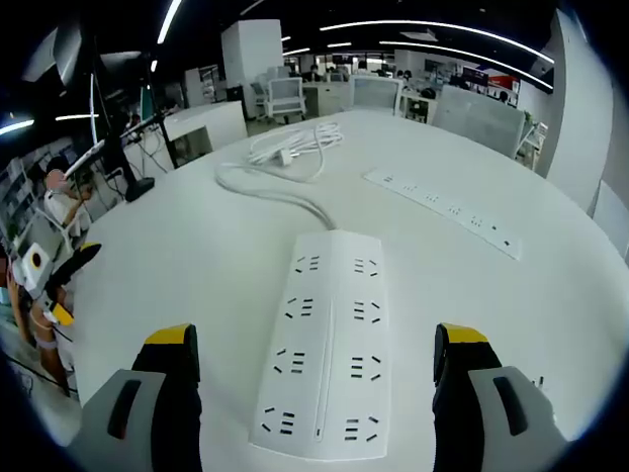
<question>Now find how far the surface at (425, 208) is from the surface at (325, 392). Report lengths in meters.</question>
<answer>Around 0.276 m, point to point.</answer>
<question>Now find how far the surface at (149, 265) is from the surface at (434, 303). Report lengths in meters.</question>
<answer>Around 0.362 m, point to point.</answer>
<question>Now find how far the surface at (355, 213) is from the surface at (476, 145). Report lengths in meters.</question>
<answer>Around 0.693 m, point to point.</answer>
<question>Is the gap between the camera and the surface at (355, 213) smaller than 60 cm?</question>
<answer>Yep</answer>
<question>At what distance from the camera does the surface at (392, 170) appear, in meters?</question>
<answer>The surface at (392, 170) sits about 0.378 m away.</answer>
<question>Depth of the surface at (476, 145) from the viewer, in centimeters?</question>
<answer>Roughly 57.3 cm from the viewpoint.</answer>
